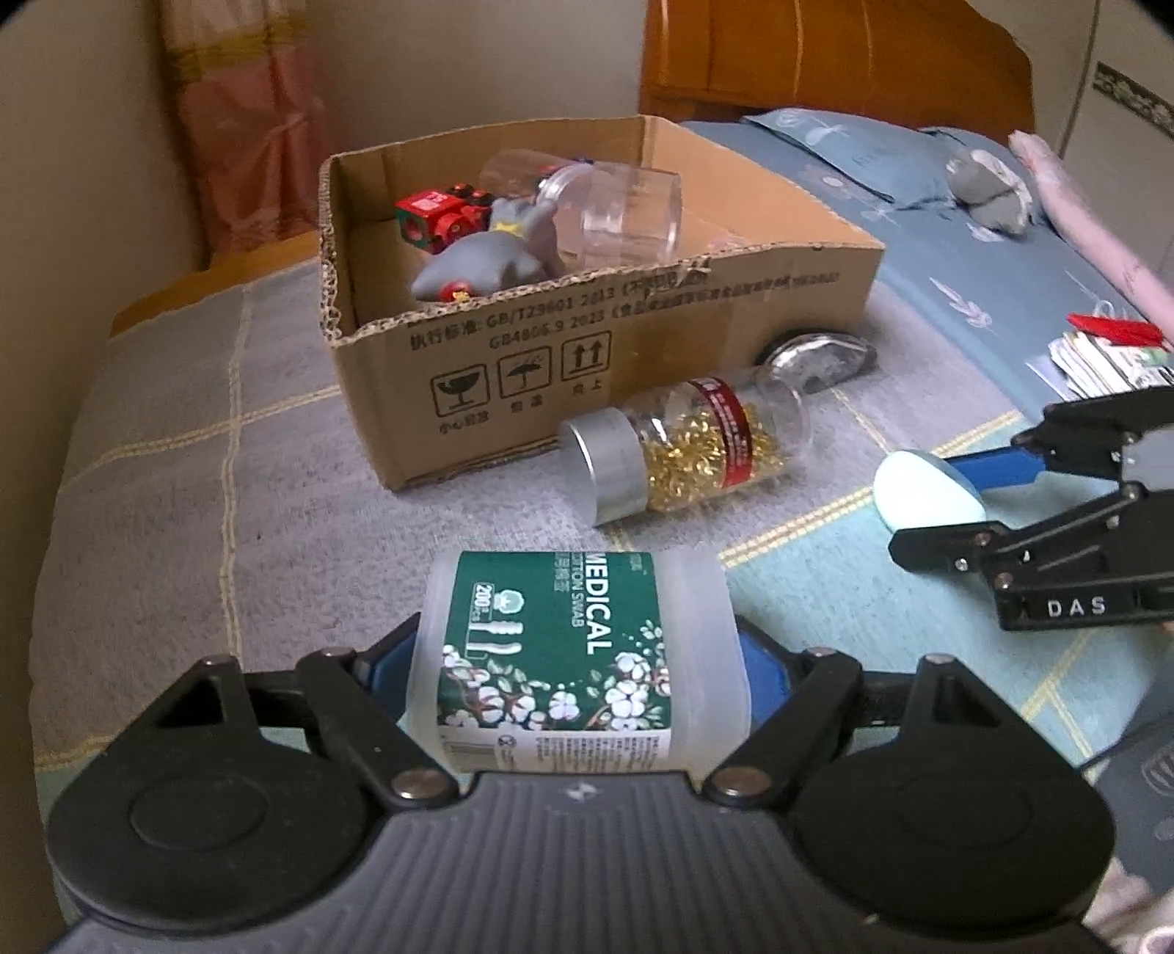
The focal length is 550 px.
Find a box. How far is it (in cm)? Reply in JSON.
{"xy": [450, 389], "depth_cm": 18.3}
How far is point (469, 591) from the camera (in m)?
0.14
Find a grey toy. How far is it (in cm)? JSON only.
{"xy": [515, 253], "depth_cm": 22.1}
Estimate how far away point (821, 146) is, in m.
0.84
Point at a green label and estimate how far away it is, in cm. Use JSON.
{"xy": [552, 641], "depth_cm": 12.6}
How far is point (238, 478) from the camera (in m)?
0.21
